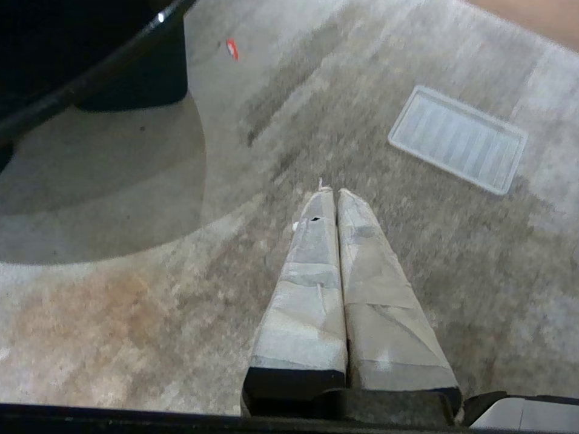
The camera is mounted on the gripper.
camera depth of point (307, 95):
91.6 cm
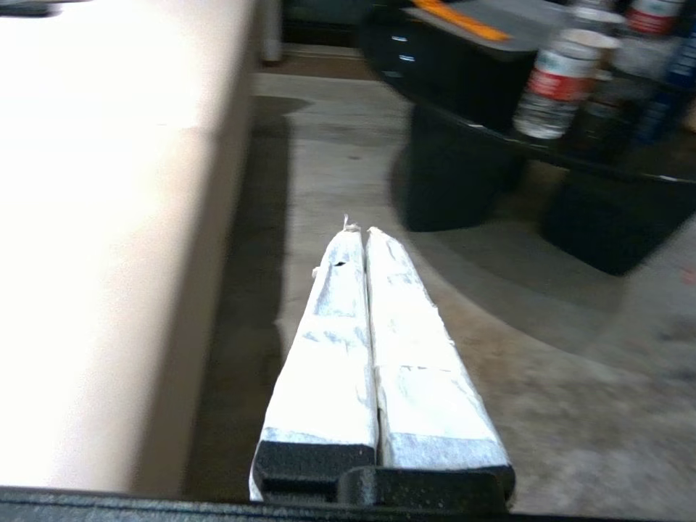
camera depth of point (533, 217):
135.8 cm
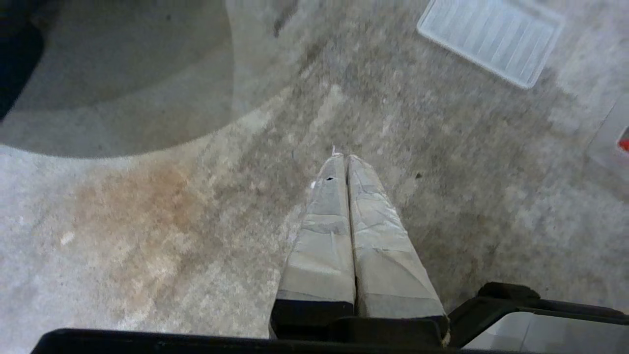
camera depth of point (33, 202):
63.1 cm
